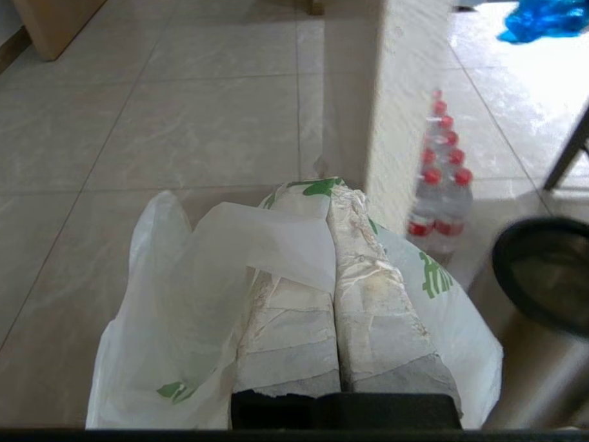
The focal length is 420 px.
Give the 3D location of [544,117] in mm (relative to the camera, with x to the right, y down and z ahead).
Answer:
(775, -323, 1310)

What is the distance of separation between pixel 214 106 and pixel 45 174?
1.849 feet

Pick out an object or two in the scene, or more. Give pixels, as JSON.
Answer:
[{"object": "steel bin", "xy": [566, 309]}, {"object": "white trash bag", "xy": [179, 296]}]

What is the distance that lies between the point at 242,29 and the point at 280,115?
2.415 ft

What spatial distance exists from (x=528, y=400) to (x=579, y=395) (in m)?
0.060

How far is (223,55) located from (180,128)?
1.676 feet

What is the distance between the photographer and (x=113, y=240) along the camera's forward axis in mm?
1003

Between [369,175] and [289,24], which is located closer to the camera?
[369,175]

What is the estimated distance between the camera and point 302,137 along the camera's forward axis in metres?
1.273

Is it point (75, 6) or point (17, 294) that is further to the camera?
point (75, 6)

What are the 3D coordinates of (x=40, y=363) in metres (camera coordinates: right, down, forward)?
(-0.494, 0.277, 0.790)

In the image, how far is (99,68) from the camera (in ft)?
5.379

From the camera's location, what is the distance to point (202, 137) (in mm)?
1290

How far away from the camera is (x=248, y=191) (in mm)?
1112

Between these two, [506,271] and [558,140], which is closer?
[506,271]

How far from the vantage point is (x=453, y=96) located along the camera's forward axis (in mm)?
1402

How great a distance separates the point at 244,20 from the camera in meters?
1.920

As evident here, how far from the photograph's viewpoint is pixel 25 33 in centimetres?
180.4
